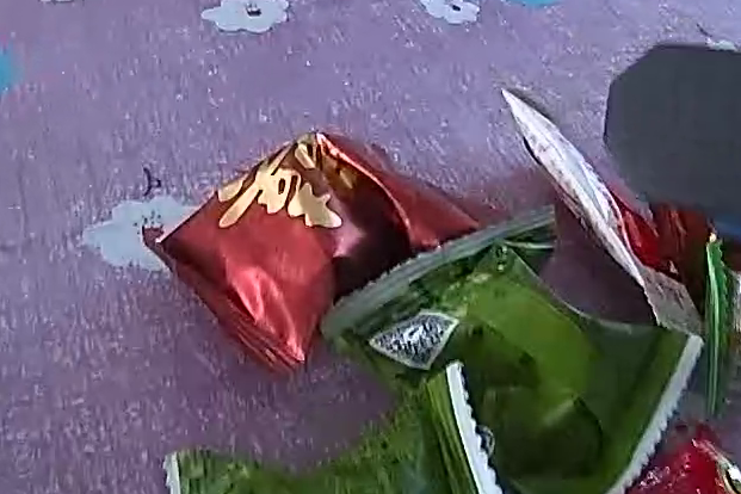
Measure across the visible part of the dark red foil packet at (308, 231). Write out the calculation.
Physical span ~ 4.6 cm
Edges: (210, 308), (392, 167)
Span in the image = sqrt((392 - 210)**2 + (308 - 167)**2) = 230 px
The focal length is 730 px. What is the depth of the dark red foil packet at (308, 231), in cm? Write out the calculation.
Distance = focal length * physical span / span in the image = 730 * 4.6 / 230 = 14.6 cm
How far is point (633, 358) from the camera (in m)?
0.12
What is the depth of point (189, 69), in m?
0.20
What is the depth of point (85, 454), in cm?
13.6
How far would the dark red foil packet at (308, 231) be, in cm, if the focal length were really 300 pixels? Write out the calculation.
Distance = focal length * physical span / span in the image = 300 * 4.6 / 230 = 6.0 cm
